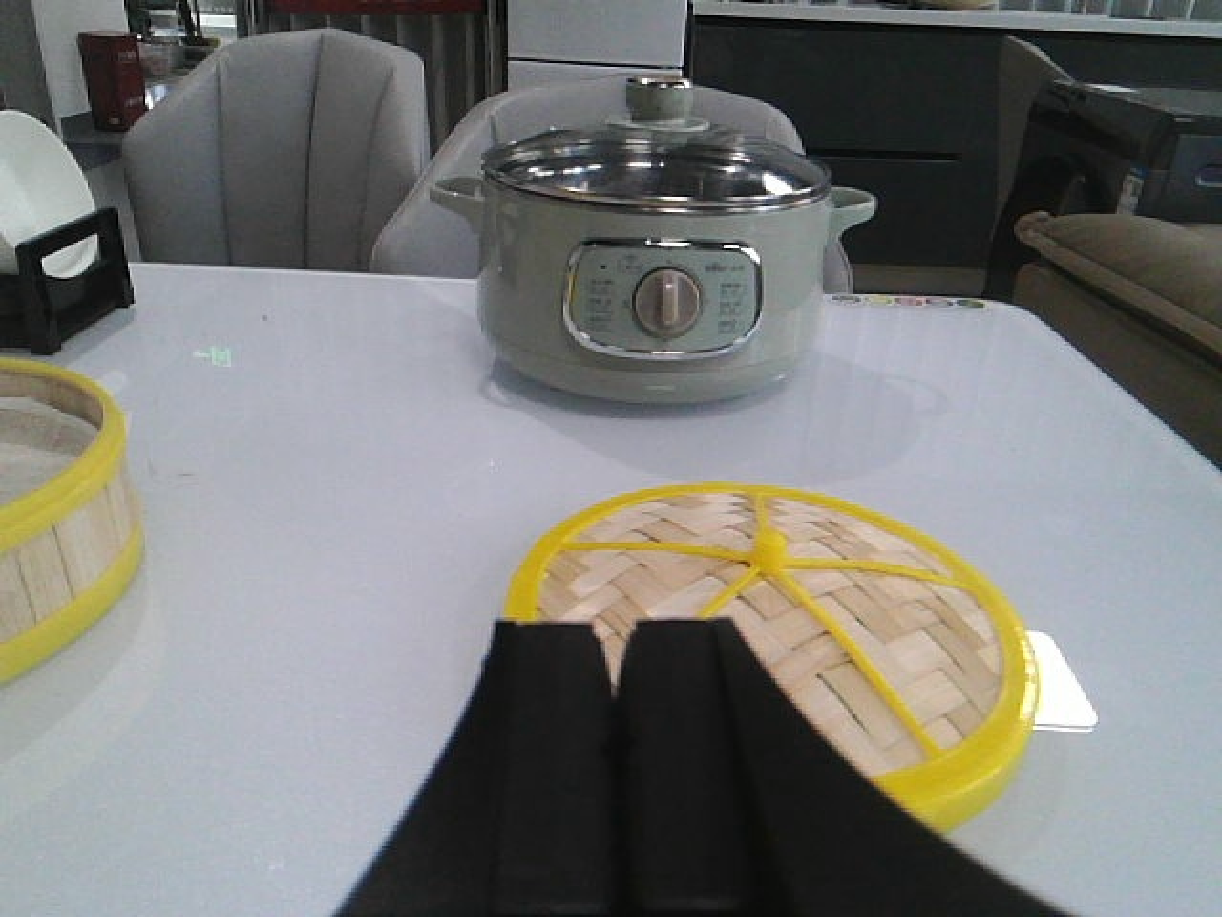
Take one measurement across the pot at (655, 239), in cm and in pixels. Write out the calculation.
Real span: about 25.7 cm
Opposite edges: (485, 153), (805, 350)
Apparent span = sqrt((805 - 485)^2 + (350 - 153)^2) = 376 px
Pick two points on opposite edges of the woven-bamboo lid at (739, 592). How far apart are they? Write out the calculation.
Real span: about 21.2 cm
Opposite edges: (575, 518), (1030, 725)
Apparent span = sqrt((1030 - 575)^2 + (725 - 518)^2) = 500 px
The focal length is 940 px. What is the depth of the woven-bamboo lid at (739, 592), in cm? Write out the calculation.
Depth = focal length * real span / apparent span = 940 * 21.2 / 500 = 39.9 cm
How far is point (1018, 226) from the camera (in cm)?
167.0
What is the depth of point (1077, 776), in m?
0.347
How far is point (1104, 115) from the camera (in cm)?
186.4
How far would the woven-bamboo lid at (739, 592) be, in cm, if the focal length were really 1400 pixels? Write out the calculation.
Depth = focal length * real span / apparent span = 1400 * 21.2 / 500 = 59.4 cm
